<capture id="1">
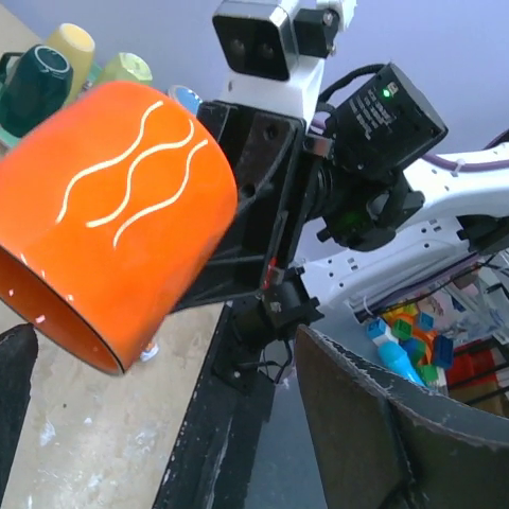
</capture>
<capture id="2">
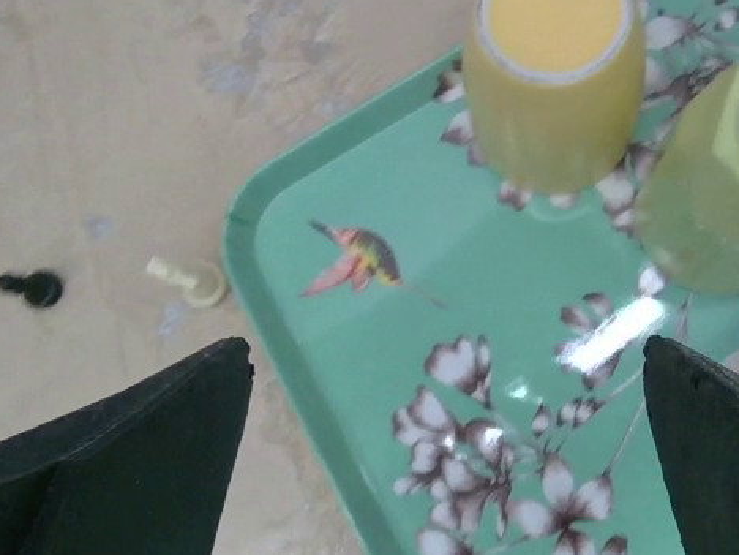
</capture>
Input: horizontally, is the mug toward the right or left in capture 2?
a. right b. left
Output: a
